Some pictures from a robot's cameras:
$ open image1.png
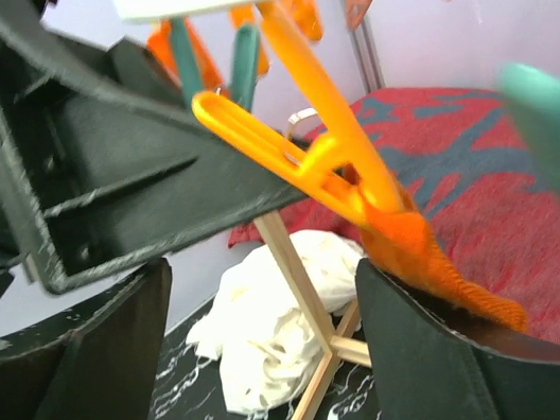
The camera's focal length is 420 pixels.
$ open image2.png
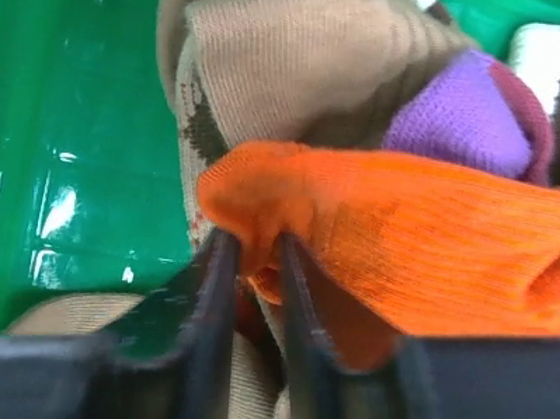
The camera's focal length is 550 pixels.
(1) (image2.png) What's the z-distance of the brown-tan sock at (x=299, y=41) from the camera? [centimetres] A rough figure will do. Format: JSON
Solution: {"estimate_cm": 11}
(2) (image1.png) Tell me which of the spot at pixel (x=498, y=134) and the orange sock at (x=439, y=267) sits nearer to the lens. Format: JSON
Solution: {"estimate": "orange sock at (x=439, y=267)"}
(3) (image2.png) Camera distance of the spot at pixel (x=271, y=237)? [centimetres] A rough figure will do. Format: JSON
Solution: {"estimate_cm": 12}
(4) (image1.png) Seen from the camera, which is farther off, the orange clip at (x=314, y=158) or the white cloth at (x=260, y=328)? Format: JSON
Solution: {"estimate": "white cloth"}
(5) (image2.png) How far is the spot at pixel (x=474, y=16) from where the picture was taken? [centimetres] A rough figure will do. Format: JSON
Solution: {"estimate_cm": 17}
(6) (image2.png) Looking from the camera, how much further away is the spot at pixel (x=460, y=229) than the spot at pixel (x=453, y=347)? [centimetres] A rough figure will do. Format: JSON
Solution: {"estimate_cm": 9}
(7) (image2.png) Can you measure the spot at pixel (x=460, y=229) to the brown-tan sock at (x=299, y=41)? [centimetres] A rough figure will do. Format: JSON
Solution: {"estimate_cm": 5}
